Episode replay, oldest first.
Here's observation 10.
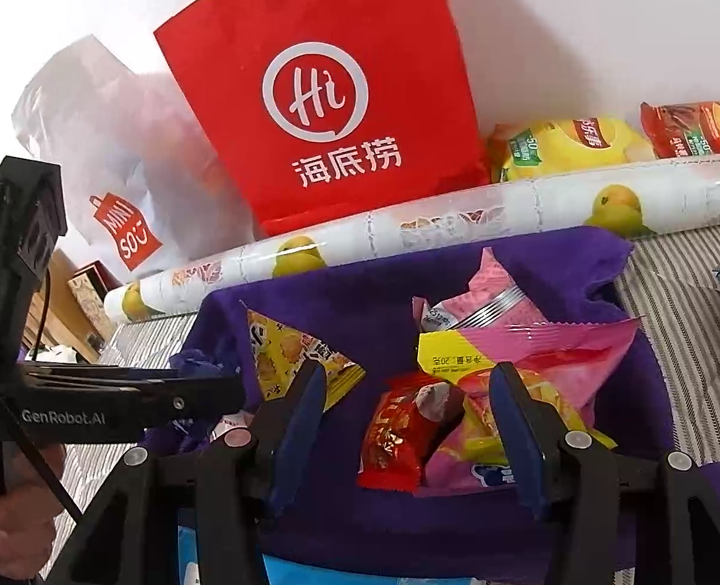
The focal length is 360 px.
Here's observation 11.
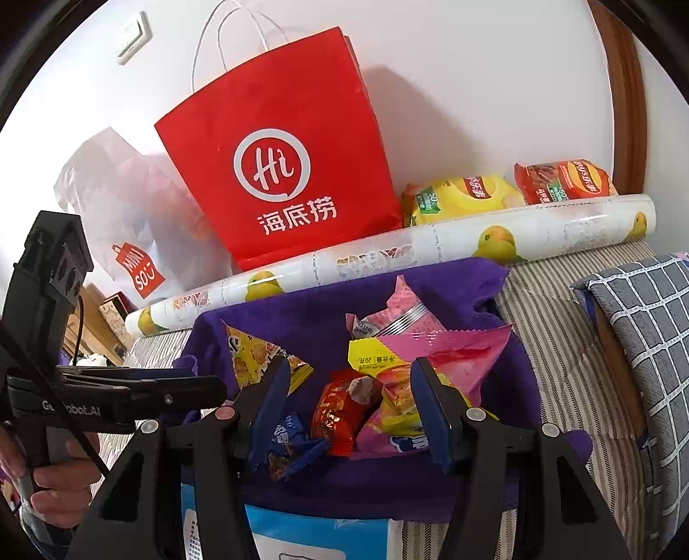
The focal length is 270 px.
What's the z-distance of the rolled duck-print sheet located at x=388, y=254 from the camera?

25.2cm.

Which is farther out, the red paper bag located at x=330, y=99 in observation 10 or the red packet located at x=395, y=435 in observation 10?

The red paper bag.

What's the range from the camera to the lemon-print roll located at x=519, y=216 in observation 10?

22.9cm.

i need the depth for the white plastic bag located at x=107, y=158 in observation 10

27.1cm.

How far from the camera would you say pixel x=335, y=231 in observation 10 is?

27.7cm.

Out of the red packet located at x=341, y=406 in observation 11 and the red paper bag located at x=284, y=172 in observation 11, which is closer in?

The red packet.

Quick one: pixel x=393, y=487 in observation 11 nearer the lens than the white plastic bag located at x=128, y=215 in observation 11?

Yes.

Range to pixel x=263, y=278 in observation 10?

30.6cm.

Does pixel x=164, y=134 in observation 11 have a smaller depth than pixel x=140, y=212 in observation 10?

Yes.

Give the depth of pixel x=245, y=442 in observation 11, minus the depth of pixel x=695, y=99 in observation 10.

-17.8cm.

